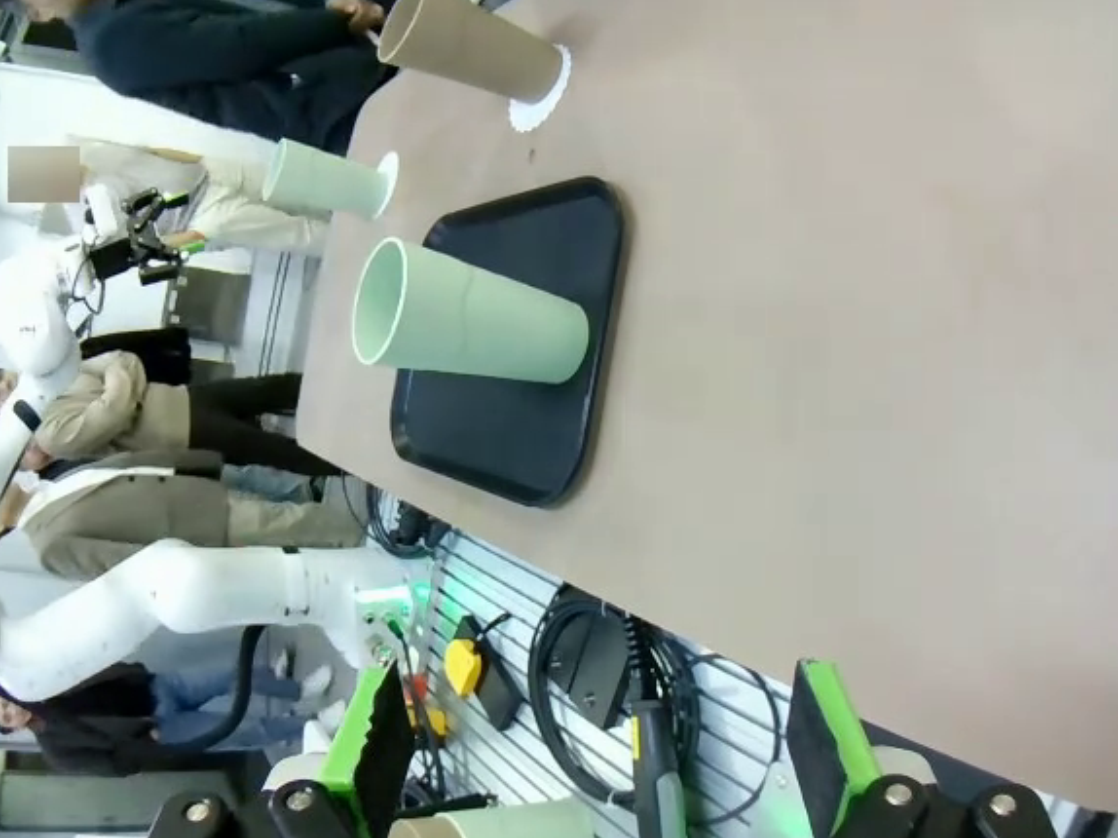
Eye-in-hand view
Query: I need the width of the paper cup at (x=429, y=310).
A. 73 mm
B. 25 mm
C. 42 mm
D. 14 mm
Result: A
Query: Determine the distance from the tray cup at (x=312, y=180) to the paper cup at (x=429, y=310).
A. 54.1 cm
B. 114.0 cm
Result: A
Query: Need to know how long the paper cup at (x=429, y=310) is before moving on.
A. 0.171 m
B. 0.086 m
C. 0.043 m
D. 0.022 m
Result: A
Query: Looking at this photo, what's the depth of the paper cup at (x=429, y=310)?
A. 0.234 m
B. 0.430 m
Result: B
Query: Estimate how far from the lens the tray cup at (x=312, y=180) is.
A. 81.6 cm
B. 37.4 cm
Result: A
